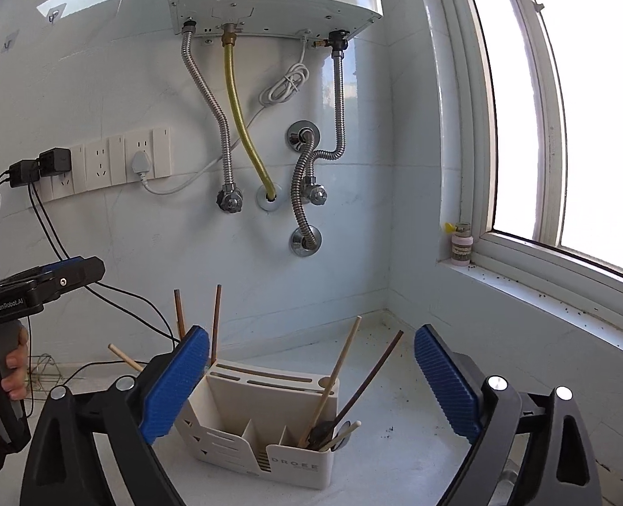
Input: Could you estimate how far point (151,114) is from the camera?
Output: Relative to the camera, point (151,114) sits at a depth of 371 mm.
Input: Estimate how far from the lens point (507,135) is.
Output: Point (507,135) appears at a camera distance of 384 mm.
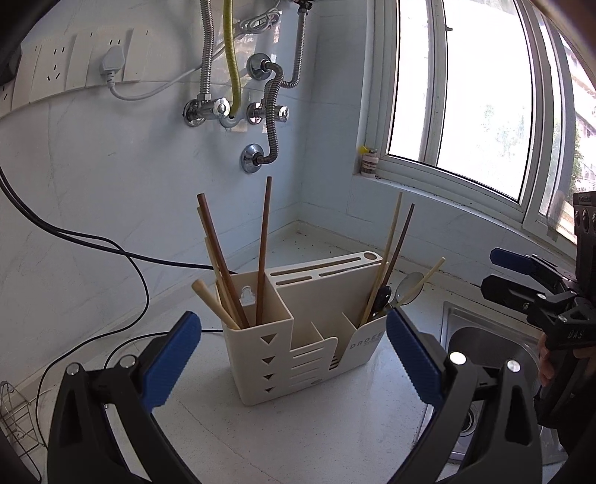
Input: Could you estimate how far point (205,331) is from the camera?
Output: Relative to the camera, point (205,331) sits at a depth of 358 mm.
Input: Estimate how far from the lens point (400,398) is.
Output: Point (400,398) appears at a camera distance of 265 mm.
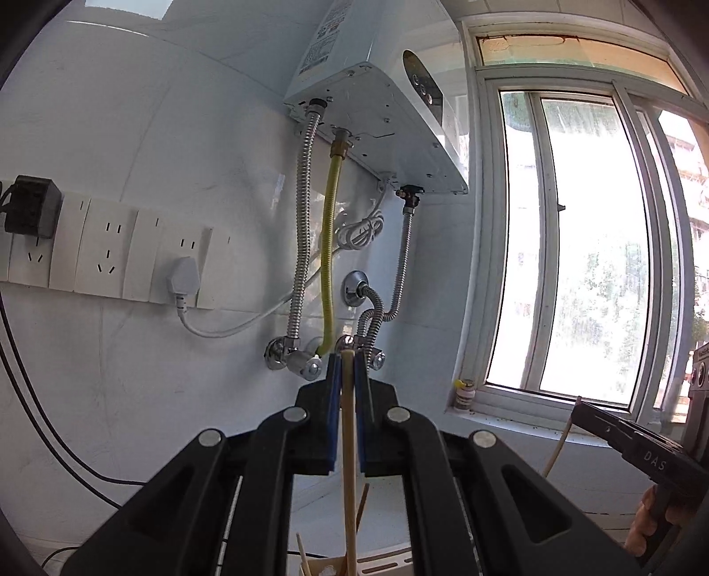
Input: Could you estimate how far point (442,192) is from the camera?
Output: Relative to the camera, point (442,192) sits at a depth of 477 mm.
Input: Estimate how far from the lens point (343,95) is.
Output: Point (343,95) appears at a camera distance of 251 mm.
